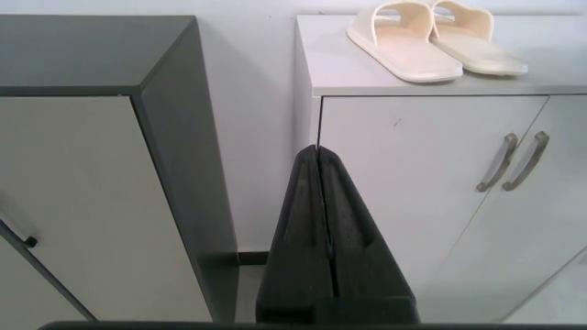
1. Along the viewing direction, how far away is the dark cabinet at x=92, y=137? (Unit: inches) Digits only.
12.3
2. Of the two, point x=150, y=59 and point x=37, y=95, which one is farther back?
point x=150, y=59
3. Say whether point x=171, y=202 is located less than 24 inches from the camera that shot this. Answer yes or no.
yes
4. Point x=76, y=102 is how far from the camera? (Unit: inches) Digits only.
11.4
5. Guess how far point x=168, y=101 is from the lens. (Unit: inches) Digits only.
14.3
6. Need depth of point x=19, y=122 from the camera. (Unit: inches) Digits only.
11.7
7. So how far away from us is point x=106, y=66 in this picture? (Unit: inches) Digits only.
12.7
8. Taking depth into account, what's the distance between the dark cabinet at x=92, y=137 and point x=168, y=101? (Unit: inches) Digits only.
3.7
